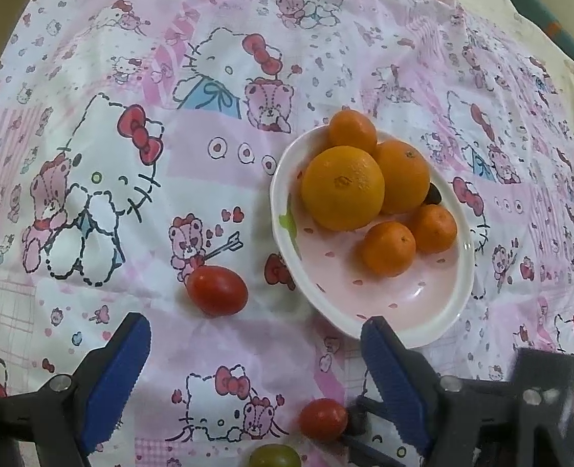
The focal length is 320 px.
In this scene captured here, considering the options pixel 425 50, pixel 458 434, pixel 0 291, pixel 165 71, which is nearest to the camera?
pixel 458 434

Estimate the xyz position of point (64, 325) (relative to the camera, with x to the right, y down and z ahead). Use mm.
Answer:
(-129, 55, 145)

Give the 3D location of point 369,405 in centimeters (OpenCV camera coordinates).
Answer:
(6.1, 12.1, 19.5)

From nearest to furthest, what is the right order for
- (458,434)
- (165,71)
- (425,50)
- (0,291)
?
1. (458,434)
2. (0,291)
3. (165,71)
4. (425,50)

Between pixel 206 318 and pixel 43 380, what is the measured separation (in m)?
0.114

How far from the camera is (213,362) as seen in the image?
0.183m

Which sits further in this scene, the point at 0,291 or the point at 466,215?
the point at 466,215

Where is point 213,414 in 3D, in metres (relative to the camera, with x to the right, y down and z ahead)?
(-0.043, 0.111, 0.168)

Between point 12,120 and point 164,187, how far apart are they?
0.177 m

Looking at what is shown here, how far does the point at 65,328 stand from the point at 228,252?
119mm

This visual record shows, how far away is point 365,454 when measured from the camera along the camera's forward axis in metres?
0.162

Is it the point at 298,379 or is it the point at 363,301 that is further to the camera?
the point at 363,301

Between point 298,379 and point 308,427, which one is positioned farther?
point 298,379

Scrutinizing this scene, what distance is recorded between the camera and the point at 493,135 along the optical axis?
368 millimetres

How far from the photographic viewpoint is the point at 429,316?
23.2cm

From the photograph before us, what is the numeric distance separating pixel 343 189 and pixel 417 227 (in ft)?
0.301

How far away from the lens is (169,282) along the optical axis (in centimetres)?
18.8

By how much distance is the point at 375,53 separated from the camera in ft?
1.140

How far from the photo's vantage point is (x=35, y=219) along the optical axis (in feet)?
0.530

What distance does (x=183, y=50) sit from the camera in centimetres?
24.8

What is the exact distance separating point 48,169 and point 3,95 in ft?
0.418

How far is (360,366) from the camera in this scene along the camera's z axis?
220 mm

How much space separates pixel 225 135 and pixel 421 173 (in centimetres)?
16.2
